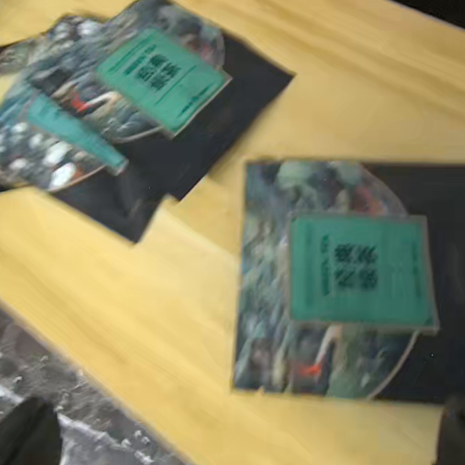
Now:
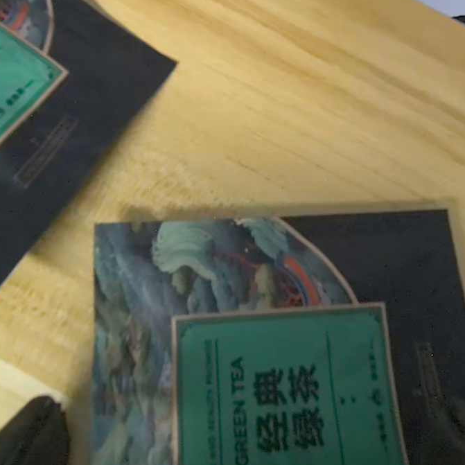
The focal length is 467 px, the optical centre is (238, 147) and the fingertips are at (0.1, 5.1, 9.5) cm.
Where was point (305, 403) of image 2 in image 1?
[367, 265]
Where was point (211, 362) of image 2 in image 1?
[309, 236]
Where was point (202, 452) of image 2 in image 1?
[302, 283]
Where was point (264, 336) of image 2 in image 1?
[343, 226]
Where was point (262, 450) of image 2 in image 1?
[338, 287]
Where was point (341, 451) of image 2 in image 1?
[390, 296]
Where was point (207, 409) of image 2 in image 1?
[306, 260]
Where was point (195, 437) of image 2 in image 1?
[298, 274]
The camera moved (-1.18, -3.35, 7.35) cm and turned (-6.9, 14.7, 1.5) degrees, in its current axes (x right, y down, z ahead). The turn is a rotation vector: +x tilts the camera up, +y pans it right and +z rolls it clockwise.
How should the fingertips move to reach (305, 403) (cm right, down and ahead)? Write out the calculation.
Same point in image 1: (367, 265)
Lens distortion: small
Corrected for the turn = (367, 265) rotated by (6.9, -14.7, -1.5) degrees = (245, 202)
Disparity in y = 202 - 403 = -201 px
Pixels from centre = 202 - 147 = 55 px
Depth = (focal length * move down - pixels from centre * move ahead) / disparity = (467 * (-3.35) - 55 * 7.35) / (-201) = (-1564.45 - 404.25) / (-201) = -1968.7 / (-201) = 9.8 cm
Right of the camera ≈ 1.4 cm
Down from the camera ≈ 5.0 cm
Offset = (right, down, depth) - fingertips = (1.4, 5.0, 9.8) - (0.1, 5.1, 9.5) = (1.3, -0.1, 0.3) cm
Would the fingertips close on that exact spot? yes
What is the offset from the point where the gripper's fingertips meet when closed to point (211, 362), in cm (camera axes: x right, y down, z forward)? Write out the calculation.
Same point in image 1: (309, 236)
Lens distortion: small
Corrected for the turn = (309, 236) rotated by (6.9, -14.7, -1.5) degrees = (190, 178)
Disparity in y = 178 - 362 = -184 px
Pixels from centre = 178 - 147 = 31 px
Depth = (focal length * move down - pixels from centre * move ahead) / disparity = (467 * (-3.35) - 31 * 7.35) / (-184) = (-1564.45 - 227.85) / (-184) = -1792.3 / (-184) = 9.7 cm
Right of the camera ≈ -0.6 cm
Down from the camera ≈ 4.2 cm
Offset = (right, down, depth) - fingertips = (-0.6, 4.2, 9.7) - (0.1, 5.1, 9.5) = (-0.7, -0.9, 0.2) cm
Would the fingertips close on that exact spot? maybe
